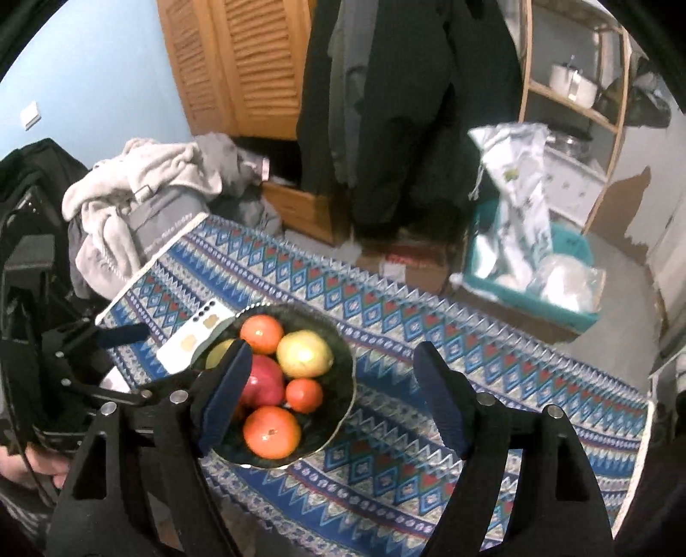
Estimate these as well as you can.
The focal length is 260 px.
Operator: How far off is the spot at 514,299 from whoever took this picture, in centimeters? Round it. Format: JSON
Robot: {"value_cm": 42}
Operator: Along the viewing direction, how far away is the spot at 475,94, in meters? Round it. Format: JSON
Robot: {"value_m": 0.37}
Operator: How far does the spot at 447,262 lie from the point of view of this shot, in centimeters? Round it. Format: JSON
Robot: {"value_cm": 71}
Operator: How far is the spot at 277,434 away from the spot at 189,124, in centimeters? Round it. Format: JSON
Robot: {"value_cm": 126}
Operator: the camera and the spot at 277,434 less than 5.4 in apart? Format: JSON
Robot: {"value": false}
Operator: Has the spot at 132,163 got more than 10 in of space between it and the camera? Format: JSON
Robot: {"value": true}
